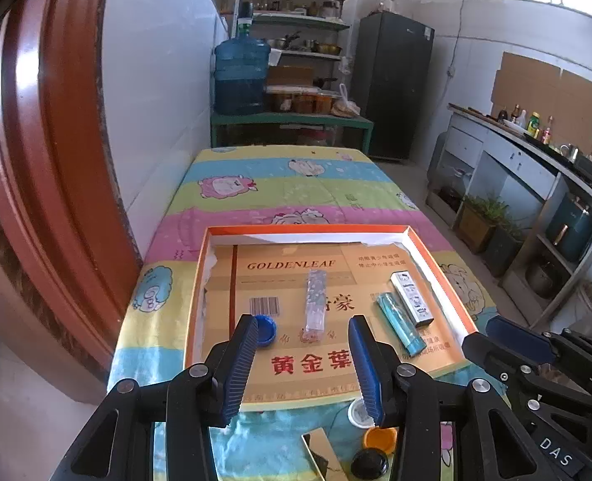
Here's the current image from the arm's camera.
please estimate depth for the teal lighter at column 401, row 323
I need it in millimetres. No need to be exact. Close to 251 mm.
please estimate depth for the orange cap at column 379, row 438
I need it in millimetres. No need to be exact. Close to 161 mm.
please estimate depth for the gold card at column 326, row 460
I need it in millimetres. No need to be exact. Close to 141 mm.
